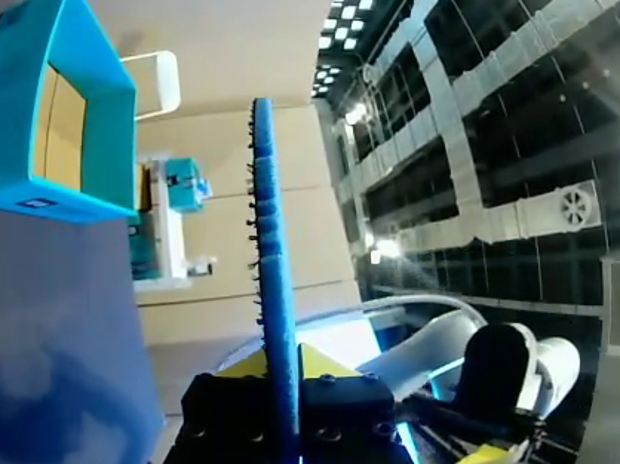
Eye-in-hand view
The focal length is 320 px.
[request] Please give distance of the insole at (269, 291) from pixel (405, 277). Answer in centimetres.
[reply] approx. 633.0 centimetres
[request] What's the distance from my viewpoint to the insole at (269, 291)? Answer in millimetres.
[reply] approx. 76 millimetres
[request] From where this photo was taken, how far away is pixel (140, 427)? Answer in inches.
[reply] approx. 25.1 inches
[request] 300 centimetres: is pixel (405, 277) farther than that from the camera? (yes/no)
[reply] yes
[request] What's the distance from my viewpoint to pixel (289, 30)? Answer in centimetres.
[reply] approx. 203.7 centimetres
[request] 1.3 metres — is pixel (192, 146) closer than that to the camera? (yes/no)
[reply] no
